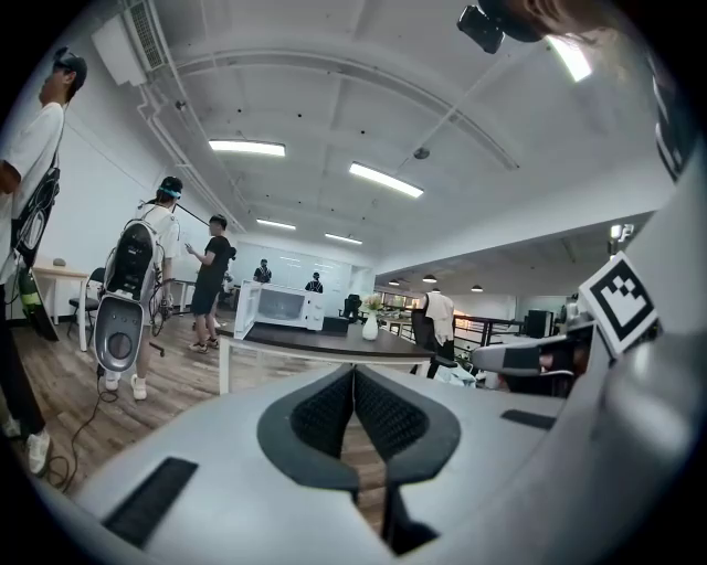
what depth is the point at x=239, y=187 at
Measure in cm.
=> Approximately 394.9 cm.
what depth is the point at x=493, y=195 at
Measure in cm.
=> Approximately 242.0 cm.
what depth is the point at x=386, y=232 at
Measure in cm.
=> Approximately 612.2 cm.
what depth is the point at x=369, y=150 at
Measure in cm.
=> Approximately 267.2 cm.
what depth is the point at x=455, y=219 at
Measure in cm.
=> Approximately 329.0 cm.
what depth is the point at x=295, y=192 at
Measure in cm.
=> Approximately 448.0 cm.
